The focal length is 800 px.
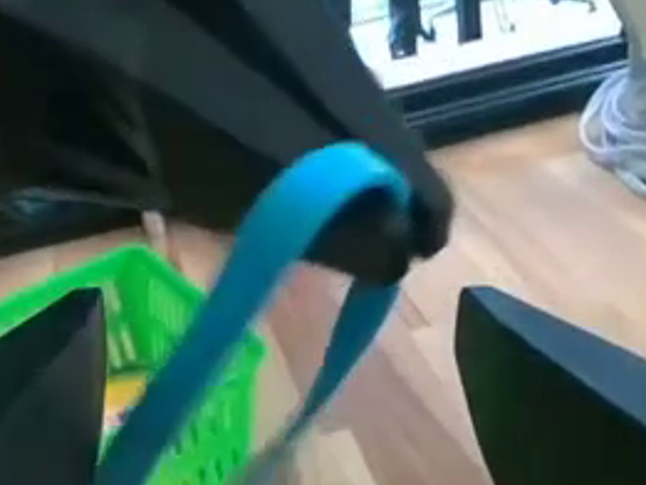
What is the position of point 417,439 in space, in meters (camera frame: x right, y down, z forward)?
(0.034, 0.074, 0.319)

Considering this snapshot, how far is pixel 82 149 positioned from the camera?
119mm

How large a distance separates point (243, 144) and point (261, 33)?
1.6 cm

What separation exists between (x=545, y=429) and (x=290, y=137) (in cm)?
4.2

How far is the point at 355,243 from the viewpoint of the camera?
9.1 cm

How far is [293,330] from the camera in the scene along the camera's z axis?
387 mm

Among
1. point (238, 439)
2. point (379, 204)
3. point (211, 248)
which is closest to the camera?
point (379, 204)

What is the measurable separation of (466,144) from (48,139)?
0.447 m

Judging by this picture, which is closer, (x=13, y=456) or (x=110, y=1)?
(x=13, y=456)

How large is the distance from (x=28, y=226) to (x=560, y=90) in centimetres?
36.8

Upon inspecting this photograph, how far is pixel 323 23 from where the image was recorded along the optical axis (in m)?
0.101

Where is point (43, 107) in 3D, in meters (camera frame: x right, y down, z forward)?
(-0.043, -0.021, 0.119)

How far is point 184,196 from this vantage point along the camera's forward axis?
0.348 feet

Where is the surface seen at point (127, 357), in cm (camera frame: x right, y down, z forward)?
(-9.0, 5.2, 36.3)

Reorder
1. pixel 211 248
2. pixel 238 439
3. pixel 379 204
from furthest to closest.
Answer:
1. pixel 211 248
2. pixel 238 439
3. pixel 379 204

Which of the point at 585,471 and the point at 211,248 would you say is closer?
the point at 585,471

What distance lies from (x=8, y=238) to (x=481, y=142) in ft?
1.026

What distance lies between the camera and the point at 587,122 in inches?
20.07

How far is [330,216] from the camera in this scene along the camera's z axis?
0.269 ft

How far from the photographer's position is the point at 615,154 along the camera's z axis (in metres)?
0.475

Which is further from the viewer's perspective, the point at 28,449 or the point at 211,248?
the point at 211,248

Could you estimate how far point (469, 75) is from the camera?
0.618 metres
